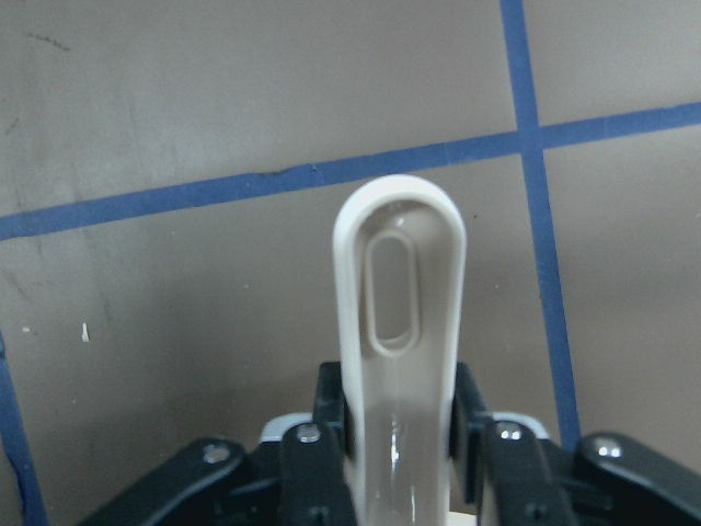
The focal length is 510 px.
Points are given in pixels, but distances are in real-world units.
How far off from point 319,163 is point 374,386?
10.4 cm

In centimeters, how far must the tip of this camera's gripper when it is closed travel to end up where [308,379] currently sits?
7.2

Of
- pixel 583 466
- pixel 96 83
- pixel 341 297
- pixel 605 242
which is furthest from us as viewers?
pixel 605 242

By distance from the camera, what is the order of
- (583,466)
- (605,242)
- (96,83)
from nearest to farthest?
(583,466) < (96,83) < (605,242)

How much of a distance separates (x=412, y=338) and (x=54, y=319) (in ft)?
0.513

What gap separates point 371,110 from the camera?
21.5cm

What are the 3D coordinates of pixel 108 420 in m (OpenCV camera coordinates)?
(-0.106, 0.067, 0.216)

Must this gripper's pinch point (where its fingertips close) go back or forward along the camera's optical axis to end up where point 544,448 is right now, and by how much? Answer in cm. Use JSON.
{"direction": "back", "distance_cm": 4.8}

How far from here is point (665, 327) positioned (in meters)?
0.232

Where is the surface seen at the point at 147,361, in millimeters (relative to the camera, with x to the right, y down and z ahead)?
(-89, 42, 216)

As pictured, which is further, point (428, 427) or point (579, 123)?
point (579, 123)

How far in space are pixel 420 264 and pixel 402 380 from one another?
0.034 metres

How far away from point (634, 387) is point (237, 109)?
0.214m

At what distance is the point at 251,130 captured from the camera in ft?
0.694

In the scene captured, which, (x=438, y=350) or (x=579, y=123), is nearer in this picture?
(x=438, y=350)

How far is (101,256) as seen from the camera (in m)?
0.211

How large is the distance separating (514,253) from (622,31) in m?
0.106

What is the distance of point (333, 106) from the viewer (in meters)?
0.213

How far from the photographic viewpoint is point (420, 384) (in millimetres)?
144

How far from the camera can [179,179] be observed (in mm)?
211

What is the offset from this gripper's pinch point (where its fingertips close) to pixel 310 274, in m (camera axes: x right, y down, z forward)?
(-0.032, -0.033, 0.059)

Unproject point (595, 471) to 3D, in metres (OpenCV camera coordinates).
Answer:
(0.046, 0.041, 0.100)

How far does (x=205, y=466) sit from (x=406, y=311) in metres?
0.133

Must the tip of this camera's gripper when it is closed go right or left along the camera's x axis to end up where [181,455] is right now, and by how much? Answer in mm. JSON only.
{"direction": "left", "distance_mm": 48}

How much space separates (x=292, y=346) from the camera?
0.220 m

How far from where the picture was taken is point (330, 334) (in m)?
0.221
